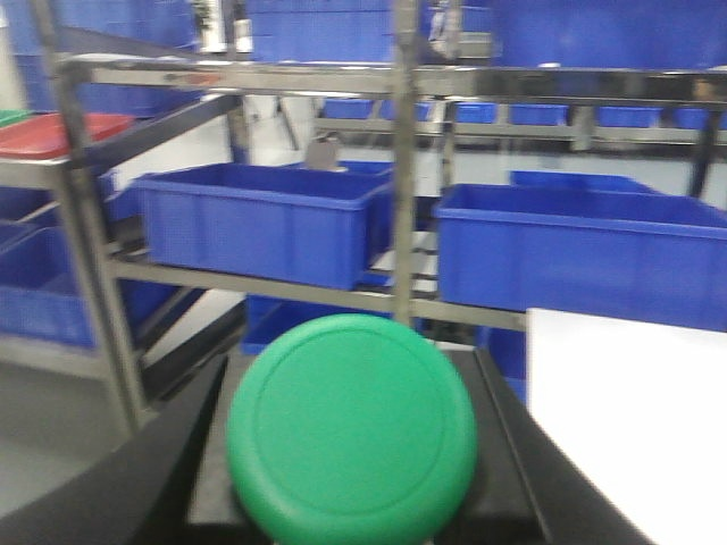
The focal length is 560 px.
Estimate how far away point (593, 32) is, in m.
1.10
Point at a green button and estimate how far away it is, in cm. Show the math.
Location: (353, 426)
Edges: (227, 429), (477, 429)
Size in pixels = 477 - 227 = 250 px
Real size ~ 3.6 cm
Depth = focal length * real size / size in pixels = 560 * 3.6 / 250 = 8.1 cm
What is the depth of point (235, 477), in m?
0.08
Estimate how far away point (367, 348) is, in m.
0.09
